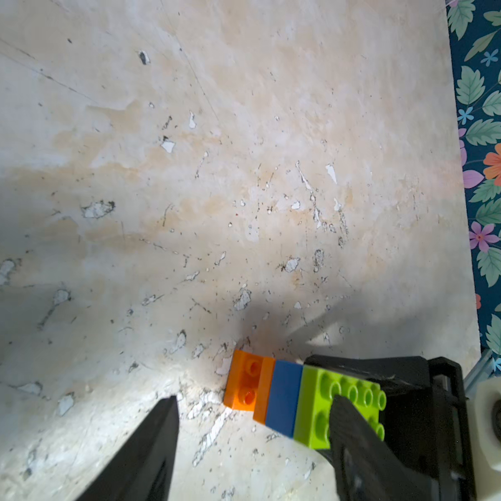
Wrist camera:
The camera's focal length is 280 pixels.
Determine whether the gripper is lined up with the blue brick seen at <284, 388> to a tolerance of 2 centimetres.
No
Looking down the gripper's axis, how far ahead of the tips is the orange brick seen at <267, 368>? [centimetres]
5.3 centimetres
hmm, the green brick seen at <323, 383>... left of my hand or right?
Right
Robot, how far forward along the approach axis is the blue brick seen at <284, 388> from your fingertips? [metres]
0.039 metres
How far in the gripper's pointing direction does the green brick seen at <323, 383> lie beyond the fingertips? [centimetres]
3.2 centimetres
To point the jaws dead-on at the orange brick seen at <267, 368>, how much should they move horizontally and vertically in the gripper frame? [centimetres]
Right by 0.6 centimetres and down by 4.0 centimetres
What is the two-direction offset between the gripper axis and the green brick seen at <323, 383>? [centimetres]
Right by 3.2 centimetres and down by 2.6 centimetres
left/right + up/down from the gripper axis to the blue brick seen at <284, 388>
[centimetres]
Right by 1.4 centimetres and down by 3.9 centimetres
